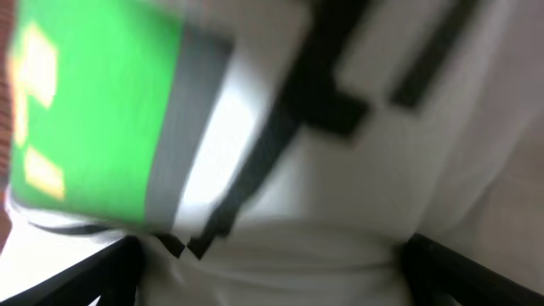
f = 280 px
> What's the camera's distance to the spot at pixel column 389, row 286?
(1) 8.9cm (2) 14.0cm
(1)
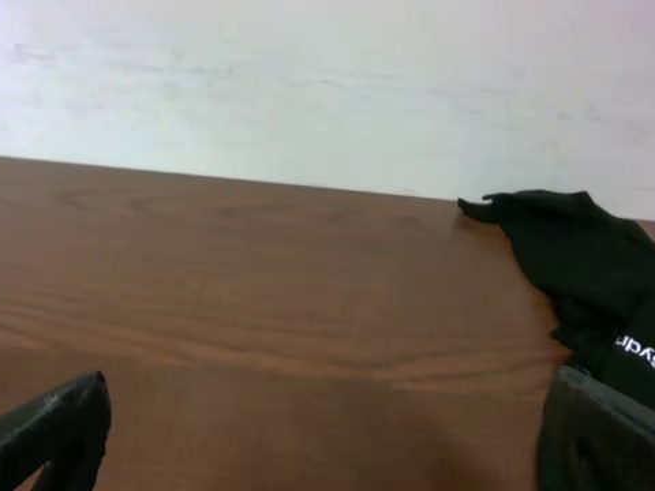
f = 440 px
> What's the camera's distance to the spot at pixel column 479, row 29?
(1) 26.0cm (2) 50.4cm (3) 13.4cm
(2)
